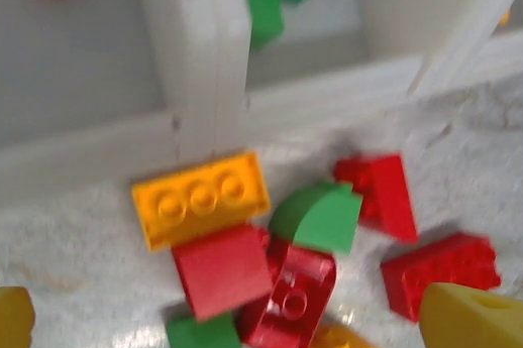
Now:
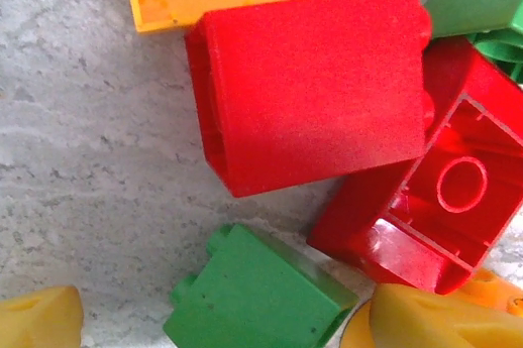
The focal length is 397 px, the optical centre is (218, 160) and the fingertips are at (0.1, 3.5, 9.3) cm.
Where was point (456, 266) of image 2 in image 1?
[304, 344]
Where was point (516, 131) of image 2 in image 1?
[315, 275]
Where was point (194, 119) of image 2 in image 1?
[178, 276]
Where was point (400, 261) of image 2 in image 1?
[275, 344]
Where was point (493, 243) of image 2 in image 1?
[314, 329]
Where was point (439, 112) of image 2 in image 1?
[278, 271]
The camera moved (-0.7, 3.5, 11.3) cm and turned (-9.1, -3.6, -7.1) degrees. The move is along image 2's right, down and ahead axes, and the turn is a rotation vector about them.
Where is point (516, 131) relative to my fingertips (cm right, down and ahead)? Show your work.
In image 1: (315, 275)
Lens distortion: small
Corrected for the turn = (315, 275) rotated by (9.1, 3.6, 7.1) degrees = (327, 223)
Disparity in x = 327 − 516 = -189 px
Pixels from centre = 327 − 218 = 109 px
Depth = (focal length × move right − pixels from centre × move ahead) / disparity = (397 × (-0.7) − 109 × 11.3) / (-189) = (-277.9 − 1231.7) / (-189) = -1509.6 / (-189) = 8.0 cm
Right of the camera = (x − centre x) × depth / focal length = (516 − 218) × 8.0 / 397 = 6.0 cm
Down from the camera = (y − centre y) × depth / focal length = (131 − 160) × 8.0 / 397 = -0.6 cm
Offset = (right, down, depth) − fingertips = (6.0, -0.6, 8.0) − (0.1, 3.5, 9.3) = (5.9, -4.1, -1.3) cm
Between the fingers? no
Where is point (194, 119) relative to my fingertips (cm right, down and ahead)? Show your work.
In image 1: (178, 276)
Lens distortion: small
Corrected for the turn = (178, 276) rotated by (9.1, 3.6, 7.1) degrees = (194, 206)
Disparity in y = 206 − 119 = 87 px
Pixels from centre = 206 − 160 = 46 px
Depth = (focal length × move down − pixels from centre × move ahead) / disparity = (397 × 3.5 − 46 × 11.3) / 87 = (1389.5 − 519.8) / 87 = 869.7 / 87 = 10.0 cm
Right of the camera = (x − centre x) × depth / focal length = (194 − 218) × 10.0 / 397 = -0.6 cm
Down from the camera = (y − centre y) × depth / focal length = (119 − 160) × 10.0 / 397 = -1.0 cm
Offset = (right, down, depth) − fingertips = (-0.6, -1.0, 10.0) − (0.1, 3.5, 9.3) = (-0.7, -4.5, 0.7) cm
Between the fingers? no
